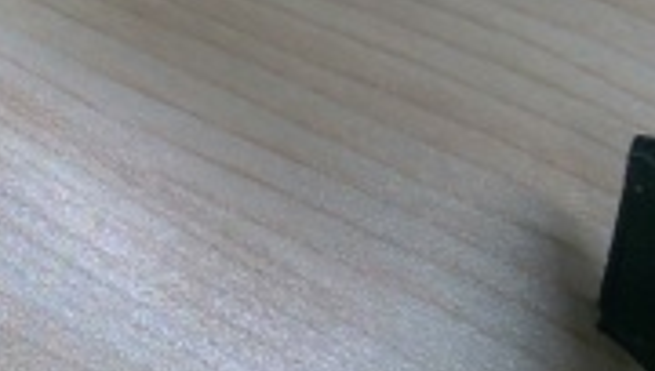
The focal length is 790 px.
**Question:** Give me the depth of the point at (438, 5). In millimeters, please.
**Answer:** 121

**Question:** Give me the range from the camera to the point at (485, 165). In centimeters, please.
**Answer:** 11.2

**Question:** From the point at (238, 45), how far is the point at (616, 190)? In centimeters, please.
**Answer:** 5.4

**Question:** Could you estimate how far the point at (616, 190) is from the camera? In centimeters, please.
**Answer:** 11.3

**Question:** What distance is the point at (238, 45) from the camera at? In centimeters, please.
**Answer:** 11.3

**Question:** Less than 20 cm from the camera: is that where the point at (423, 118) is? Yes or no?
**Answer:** Yes

